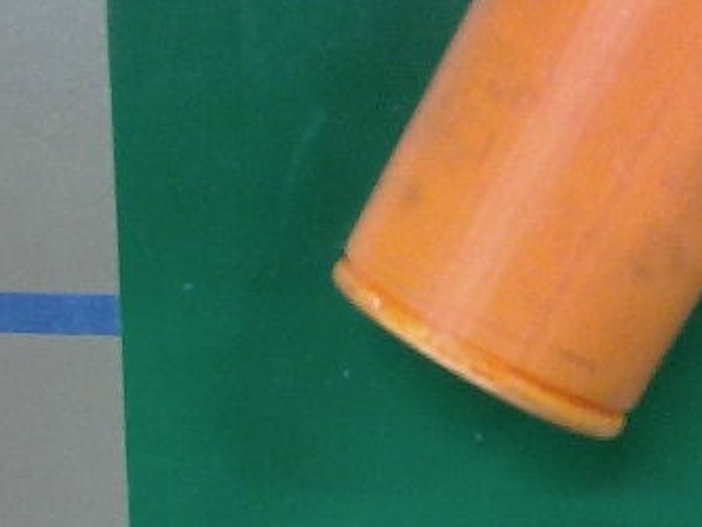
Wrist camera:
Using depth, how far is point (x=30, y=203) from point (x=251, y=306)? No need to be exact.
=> My estimate is 4 inches.
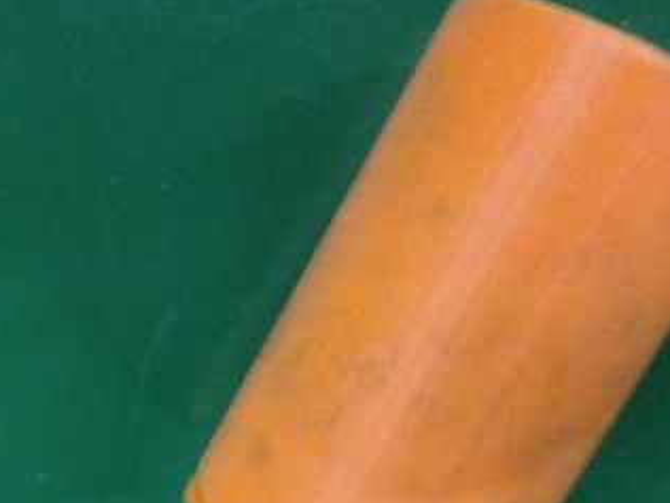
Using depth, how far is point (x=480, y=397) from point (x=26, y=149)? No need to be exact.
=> My estimate is 3 inches.
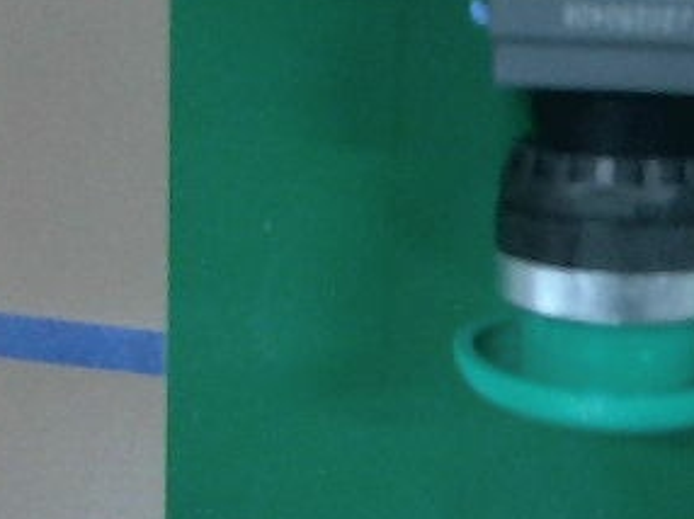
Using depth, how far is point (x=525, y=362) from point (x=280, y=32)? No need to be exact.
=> My estimate is 2 inches.
